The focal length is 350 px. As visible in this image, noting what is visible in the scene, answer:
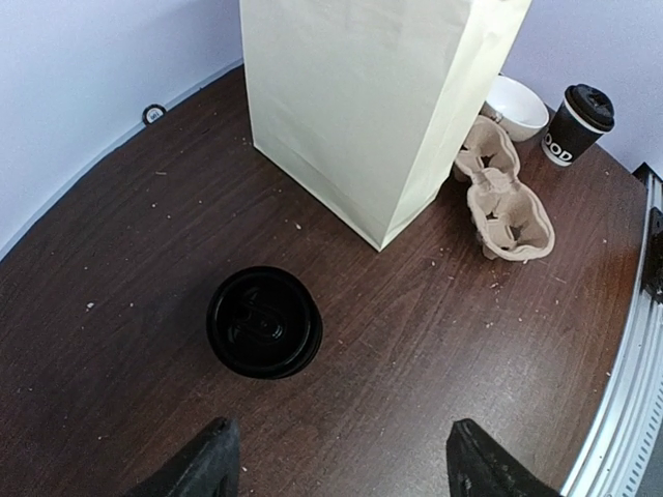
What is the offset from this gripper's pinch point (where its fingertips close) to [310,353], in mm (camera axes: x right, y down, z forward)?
(-26, 22, 177)

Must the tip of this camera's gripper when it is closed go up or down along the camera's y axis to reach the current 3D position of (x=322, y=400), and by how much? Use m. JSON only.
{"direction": "down", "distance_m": 0.076}

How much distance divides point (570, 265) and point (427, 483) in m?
0.319

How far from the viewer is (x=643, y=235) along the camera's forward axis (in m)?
0.433

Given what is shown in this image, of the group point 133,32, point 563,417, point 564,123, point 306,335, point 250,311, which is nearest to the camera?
point 306,335

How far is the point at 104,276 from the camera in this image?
1.079ft

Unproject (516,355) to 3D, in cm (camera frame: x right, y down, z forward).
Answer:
(18.9, 10.3, 33.4)

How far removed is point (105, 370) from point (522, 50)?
83.9 centimetres

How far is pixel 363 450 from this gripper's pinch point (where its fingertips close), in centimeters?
22.7

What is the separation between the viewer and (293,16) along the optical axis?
0.715 feet

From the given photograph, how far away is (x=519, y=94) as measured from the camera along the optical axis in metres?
0.455

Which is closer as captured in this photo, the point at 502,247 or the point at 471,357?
the point at 471,357

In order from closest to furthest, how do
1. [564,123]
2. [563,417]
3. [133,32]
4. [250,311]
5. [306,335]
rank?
[306,335]
[250,311]
[563,417]
[133,32]
[564,123]

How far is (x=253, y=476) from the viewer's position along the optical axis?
26.5 cm

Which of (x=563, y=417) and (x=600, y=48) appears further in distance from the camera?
(x=600, y=48)

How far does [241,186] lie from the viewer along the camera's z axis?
392mm

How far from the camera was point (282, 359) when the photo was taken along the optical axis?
0.259 metres

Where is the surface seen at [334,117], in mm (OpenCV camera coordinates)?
(-6, -116, 270)

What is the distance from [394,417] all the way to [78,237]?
41.3cm

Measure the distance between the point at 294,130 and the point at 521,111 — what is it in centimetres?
36.9

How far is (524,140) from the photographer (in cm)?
48.1

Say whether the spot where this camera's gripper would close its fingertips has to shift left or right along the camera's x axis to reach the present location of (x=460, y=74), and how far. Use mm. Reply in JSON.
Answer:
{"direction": "right", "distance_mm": 73}

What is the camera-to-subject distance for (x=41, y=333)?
0.953 ft

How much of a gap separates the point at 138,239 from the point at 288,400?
243 mm

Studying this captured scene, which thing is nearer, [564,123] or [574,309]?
[574,309]

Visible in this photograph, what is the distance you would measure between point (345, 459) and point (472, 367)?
15.5 cm

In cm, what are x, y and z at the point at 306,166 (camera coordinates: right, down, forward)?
(-3.7, -9.9, 35.9)
